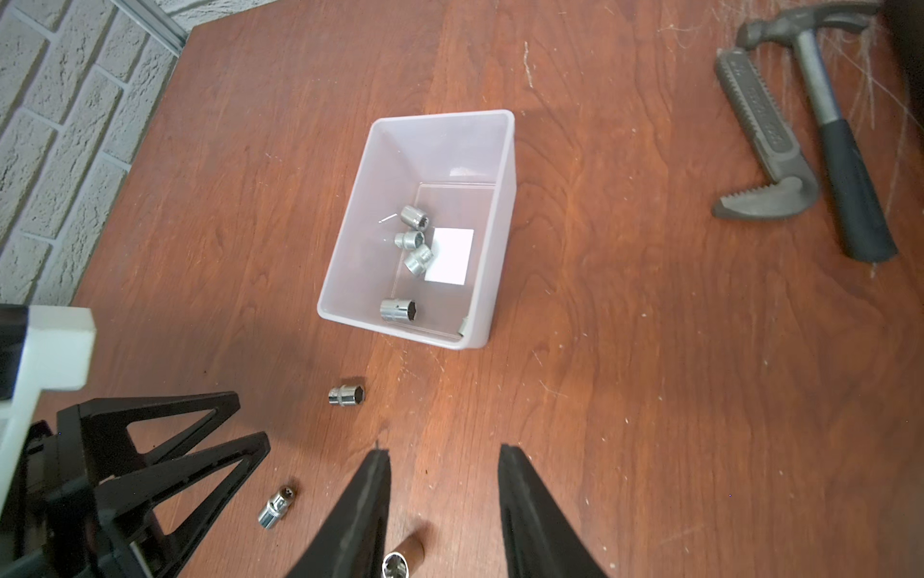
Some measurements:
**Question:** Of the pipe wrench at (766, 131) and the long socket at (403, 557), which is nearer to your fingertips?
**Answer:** The long socket is nearer.

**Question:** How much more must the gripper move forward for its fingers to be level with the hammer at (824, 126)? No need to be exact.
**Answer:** Still 16 centimeters.

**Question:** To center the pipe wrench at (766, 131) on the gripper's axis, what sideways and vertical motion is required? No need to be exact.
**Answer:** It's 20 centimeters to the right and 8 centimeters up.

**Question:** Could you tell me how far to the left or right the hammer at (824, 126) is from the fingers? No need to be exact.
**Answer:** That's 23 centimeters to the right.

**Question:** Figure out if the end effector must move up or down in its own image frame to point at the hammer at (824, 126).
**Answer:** Up, in the image.

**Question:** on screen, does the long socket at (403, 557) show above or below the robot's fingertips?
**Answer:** In the 2D image, the long socket at (403, 557) is below the robot's fingertips.

